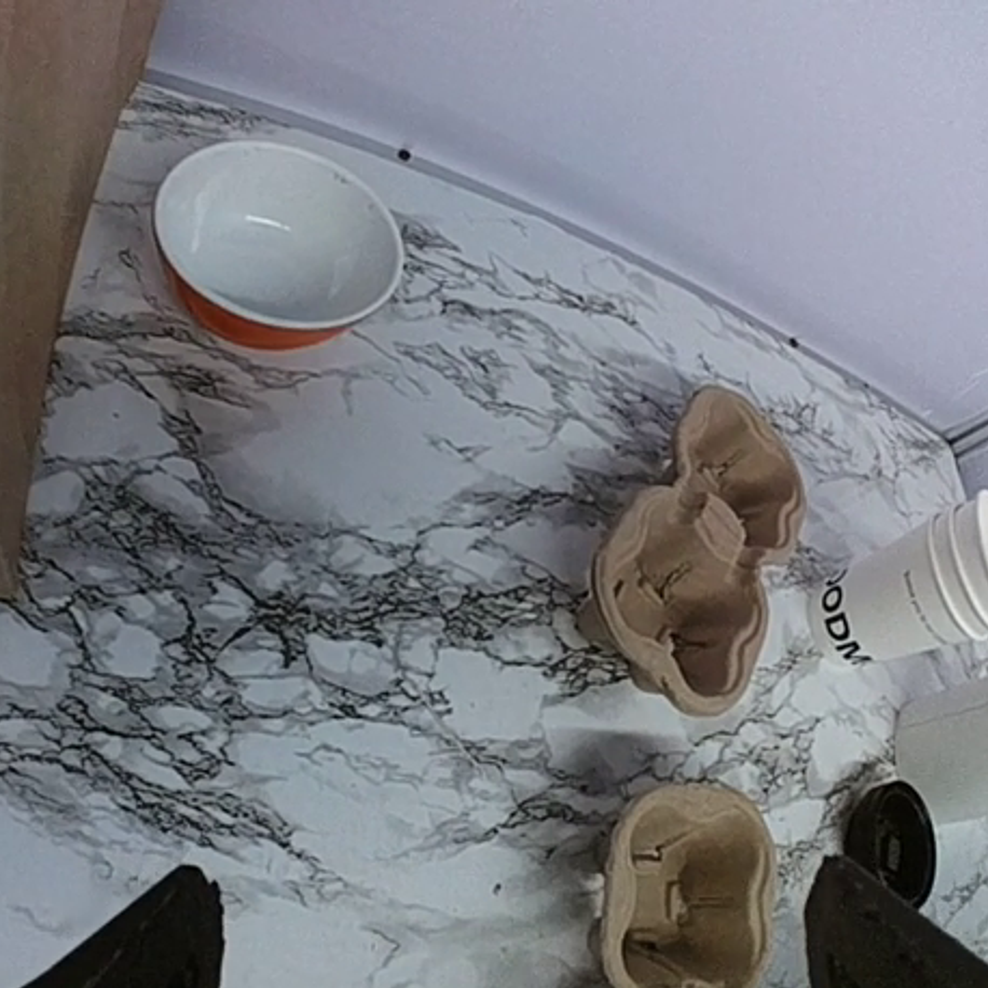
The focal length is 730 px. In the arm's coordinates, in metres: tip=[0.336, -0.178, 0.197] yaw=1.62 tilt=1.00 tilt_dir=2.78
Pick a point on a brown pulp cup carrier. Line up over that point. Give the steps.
Brown pulp cup carrier: pixel (691, 863)
Where the gripper would land: (245, 871)
Offset right in the image ≈ 0.217 m
Offset up in the image ≈ 0.002 m
Image right, in the arm's axes = (cos(yaw), sin(yaw)) = (cos(1.62), sin(1.62)) = (-0.049, 0.999)
Image up, in the arm's axes = (-sin(yaw), cos(yaw)) = (-0.999, -0.049)
Move = offset right × image right + offset up × image up = 0.217 × (-0.049, 0.999) + 0.002 × (-0.999, -0.049) = (-0.013, 0.217) m
Target = tip + move = (0.336, -0.178) + (-0.013, 0.217) = (0.323, 0.039) m
Length of the move = √((-0.013)² + 0.217²) = 0.217 m
Already lined up (within 0.02 m)? 0.217 ≥ 0.02, so no
